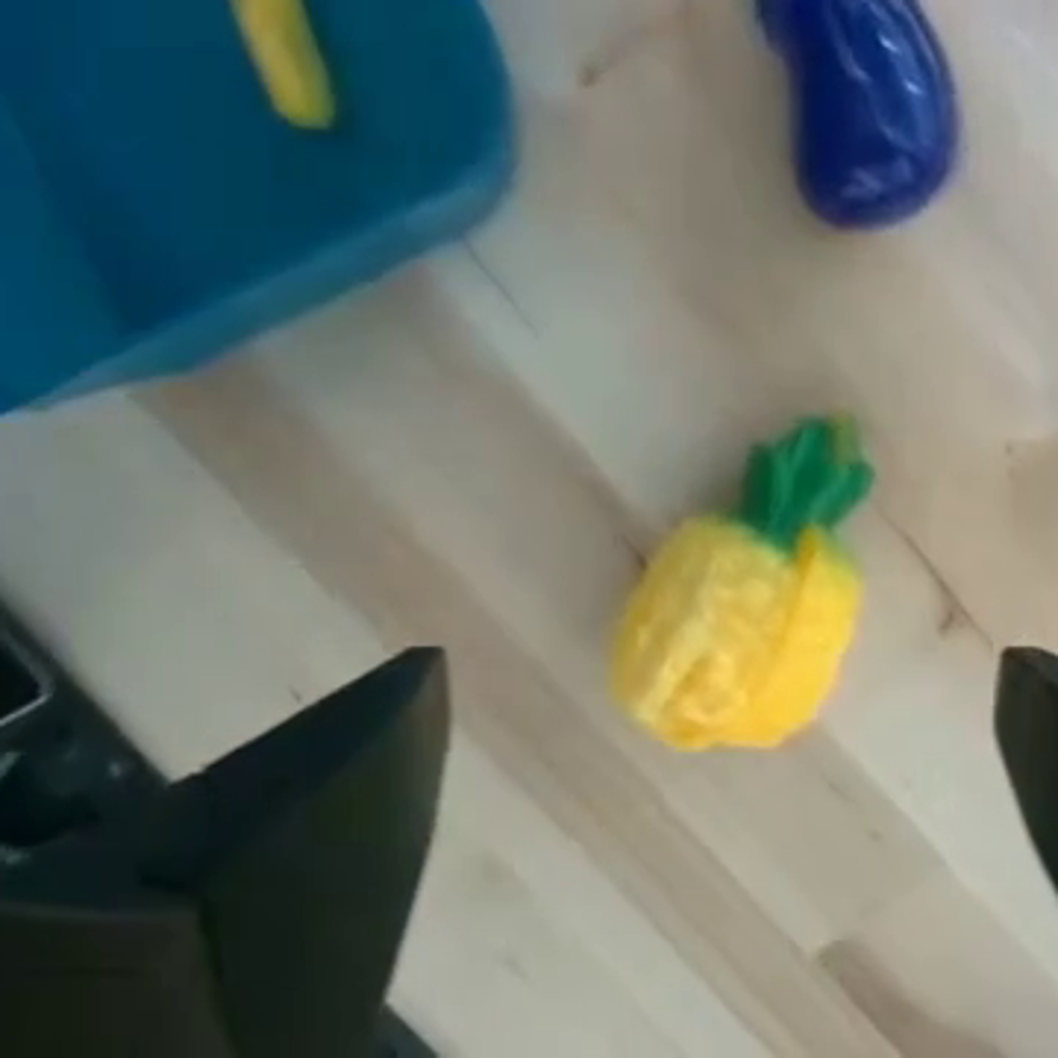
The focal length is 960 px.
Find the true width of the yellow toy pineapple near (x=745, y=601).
0.043 m
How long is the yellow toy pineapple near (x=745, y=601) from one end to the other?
0.080 m
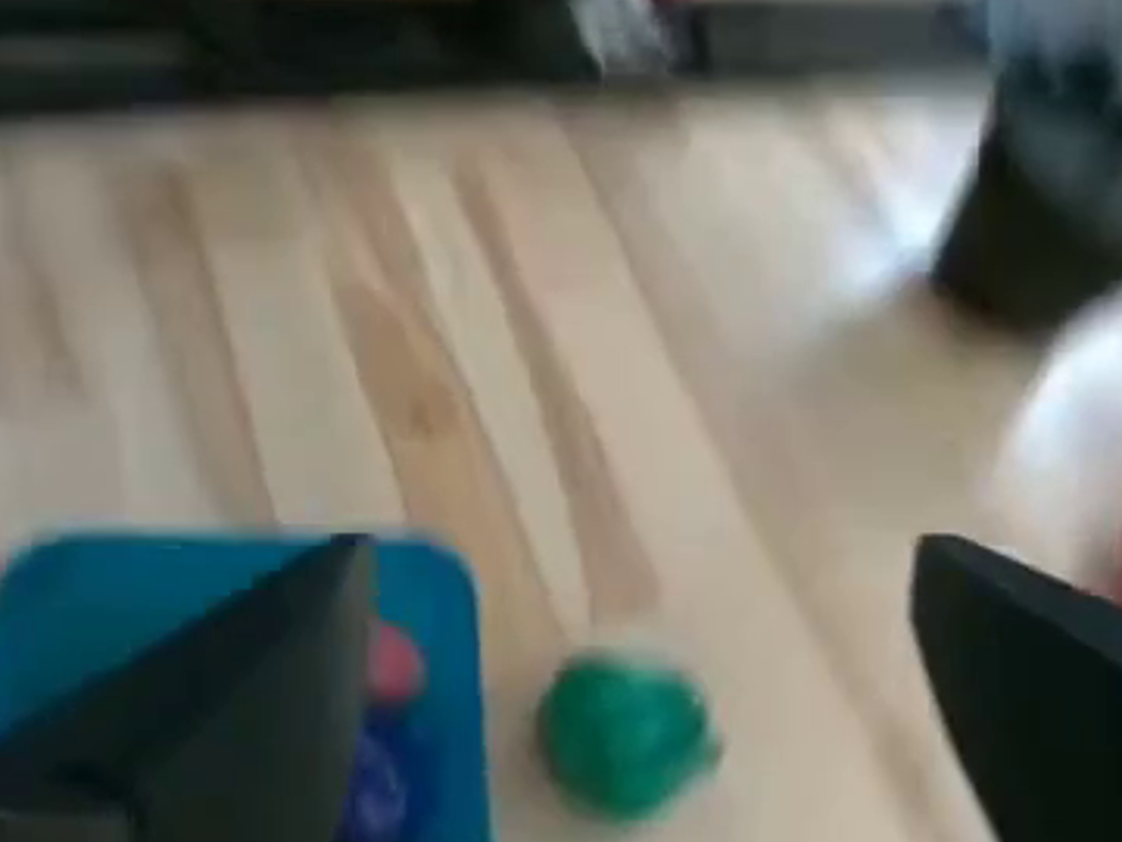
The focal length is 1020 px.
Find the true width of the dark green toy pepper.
0.050 m
